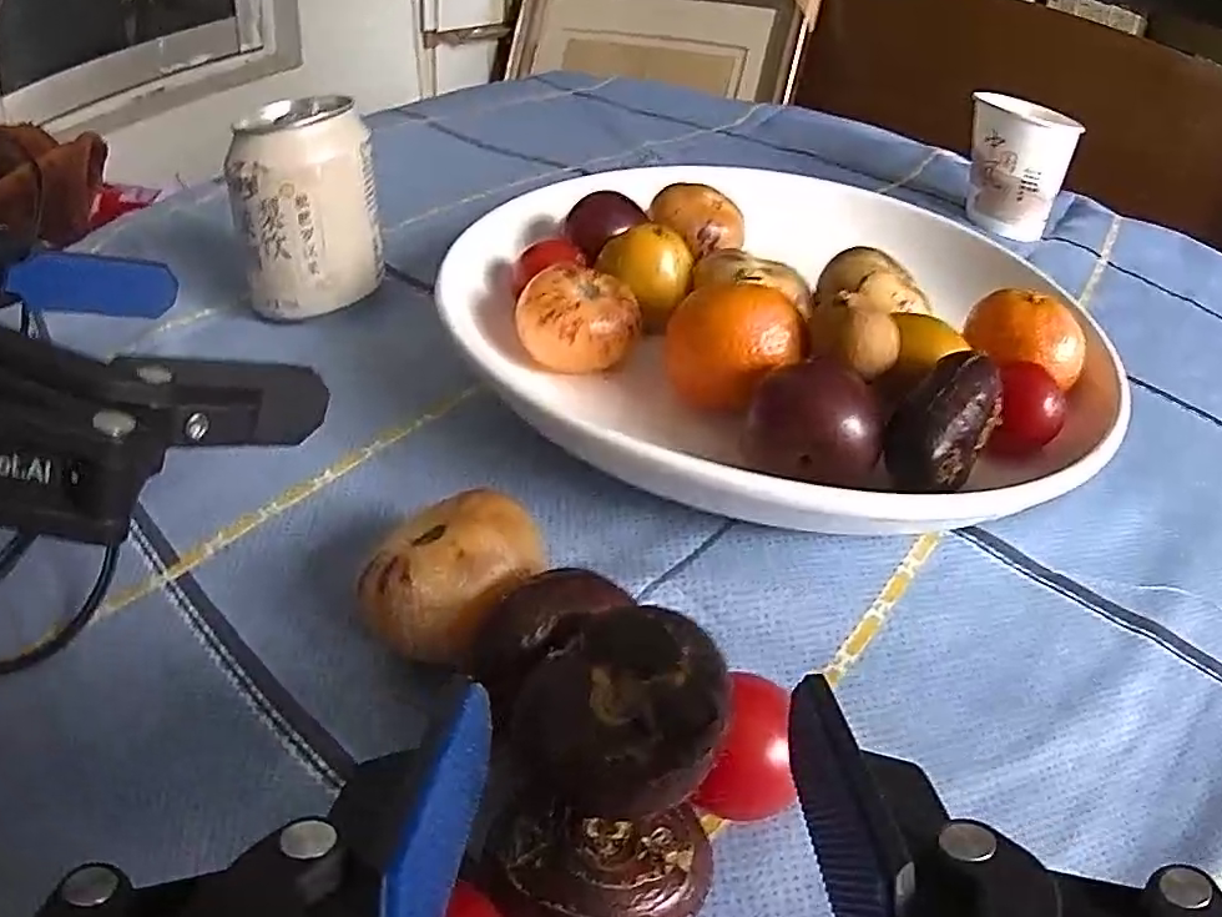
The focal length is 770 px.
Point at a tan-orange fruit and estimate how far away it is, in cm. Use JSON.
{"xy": [445, 574], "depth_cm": 16.2}
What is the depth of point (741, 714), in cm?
14.5
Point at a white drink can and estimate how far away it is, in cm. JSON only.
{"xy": [302, 222], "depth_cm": 27.5}
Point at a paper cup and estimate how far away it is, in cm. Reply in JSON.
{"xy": [1019, 160], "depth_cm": 39.6}
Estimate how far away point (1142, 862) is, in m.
0.141
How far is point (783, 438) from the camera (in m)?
0.204
